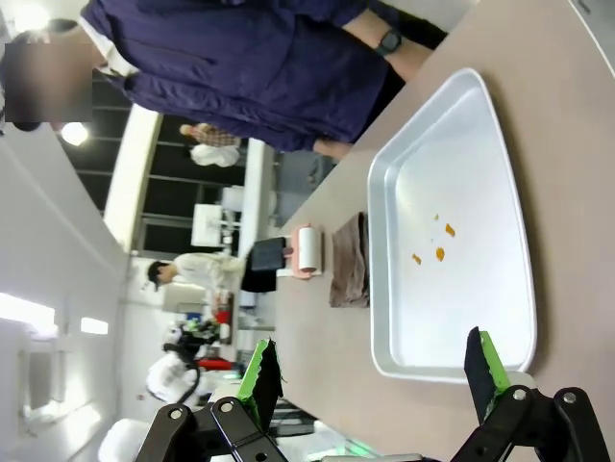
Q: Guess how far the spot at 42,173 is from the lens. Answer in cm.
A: That's 239.0 cm.
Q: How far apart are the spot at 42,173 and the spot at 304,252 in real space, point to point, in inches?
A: Straight line: 109.9 in.
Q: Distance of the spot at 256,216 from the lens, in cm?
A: The spot at 256,216 sits about 206.6 cm away.
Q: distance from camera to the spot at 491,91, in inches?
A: Roughly 13.3 in from the viewpoint.
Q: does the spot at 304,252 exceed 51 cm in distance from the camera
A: yes
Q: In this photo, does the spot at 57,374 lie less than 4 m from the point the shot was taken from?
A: yes
